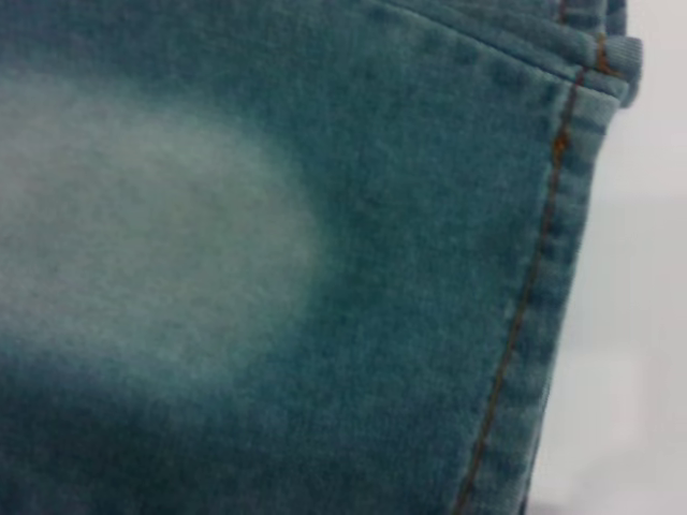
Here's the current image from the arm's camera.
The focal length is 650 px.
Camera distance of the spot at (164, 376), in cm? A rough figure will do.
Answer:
20 cm.
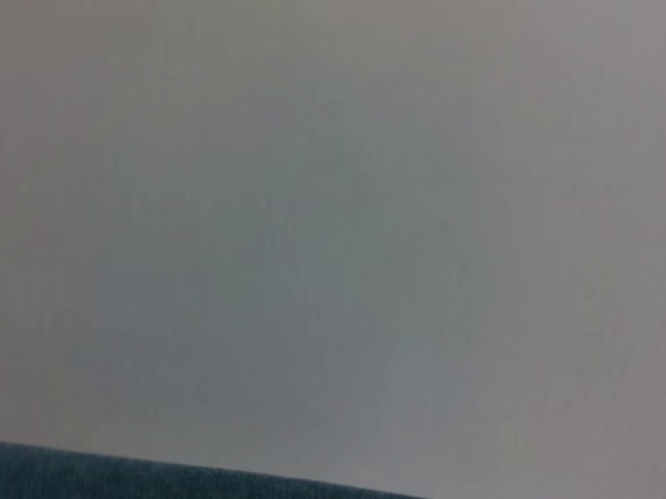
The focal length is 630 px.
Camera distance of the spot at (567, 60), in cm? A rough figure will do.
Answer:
36 cm.
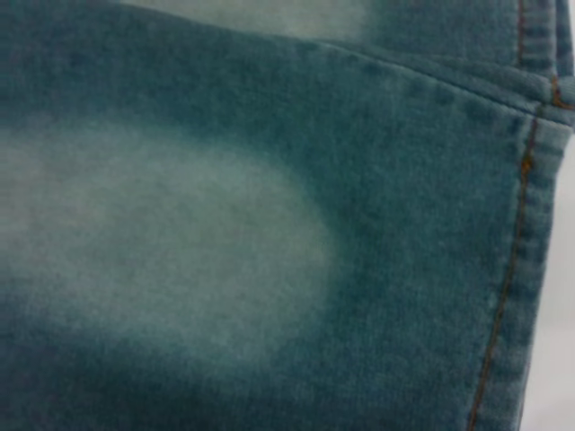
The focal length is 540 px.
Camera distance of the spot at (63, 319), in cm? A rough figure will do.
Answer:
23 cm.
